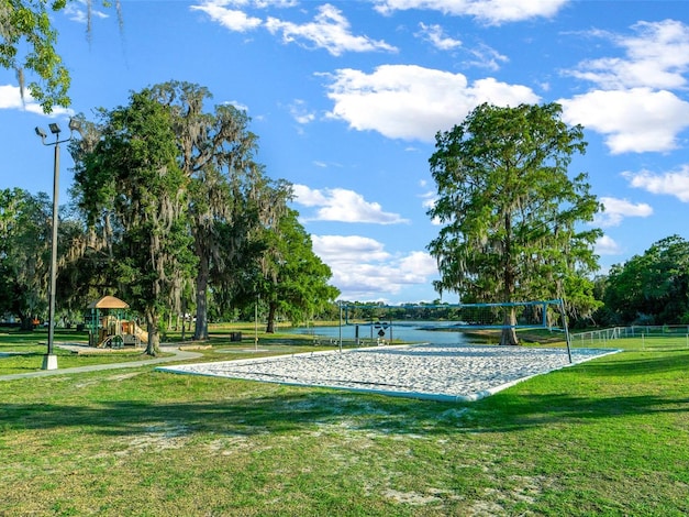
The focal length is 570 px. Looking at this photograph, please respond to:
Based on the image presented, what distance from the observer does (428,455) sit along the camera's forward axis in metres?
5.68

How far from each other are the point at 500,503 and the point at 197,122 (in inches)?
939

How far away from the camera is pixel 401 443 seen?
6.23 m

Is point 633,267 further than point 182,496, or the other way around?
point 633,267

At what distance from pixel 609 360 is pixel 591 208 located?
11206mm

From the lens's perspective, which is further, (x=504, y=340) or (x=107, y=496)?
(x=504, y=340)

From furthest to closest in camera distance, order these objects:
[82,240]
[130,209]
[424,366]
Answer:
[82,240] > [130,209] > [424,366]

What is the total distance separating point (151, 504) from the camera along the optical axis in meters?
4.34

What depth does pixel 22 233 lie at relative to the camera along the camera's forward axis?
2824 cm

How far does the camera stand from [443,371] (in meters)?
13.9

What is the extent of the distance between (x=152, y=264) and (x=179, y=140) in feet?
29.0

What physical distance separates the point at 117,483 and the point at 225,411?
11.3 feet

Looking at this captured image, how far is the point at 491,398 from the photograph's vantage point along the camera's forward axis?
29.4ft

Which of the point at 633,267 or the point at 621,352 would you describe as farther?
the point at 633,267

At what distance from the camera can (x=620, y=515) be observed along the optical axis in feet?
13.1

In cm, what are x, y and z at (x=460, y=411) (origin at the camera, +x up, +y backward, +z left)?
(-213, -794, -162)

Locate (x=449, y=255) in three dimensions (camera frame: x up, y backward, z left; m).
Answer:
(0.13, -26.11, -4.81)

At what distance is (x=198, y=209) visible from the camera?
2497 cm

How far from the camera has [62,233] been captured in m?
25.8

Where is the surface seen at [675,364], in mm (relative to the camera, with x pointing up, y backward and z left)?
(-2452, -13249, -7648)

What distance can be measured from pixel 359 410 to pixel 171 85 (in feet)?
66.8

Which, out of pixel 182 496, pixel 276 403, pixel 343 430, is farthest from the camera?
pixel 276 403

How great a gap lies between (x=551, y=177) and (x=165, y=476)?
2464cm
